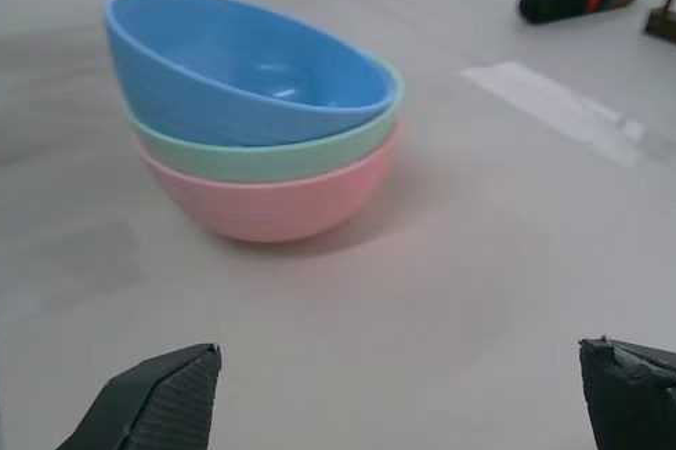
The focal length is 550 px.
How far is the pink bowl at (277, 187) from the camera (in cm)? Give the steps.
True size ~ 10.4 cm
Opposite edges: (171, 196), (382, 180)
Size in the image = sqrt((382 - 171)**2 + (196 - 180)**2) = 212 px
Distance from the camera = focal length * true size / size in the image = 550 * 10.4 / 212 = 27.0 cm
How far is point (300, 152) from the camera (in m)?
0.233
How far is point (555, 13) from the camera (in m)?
0.537
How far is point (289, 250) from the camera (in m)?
0.286
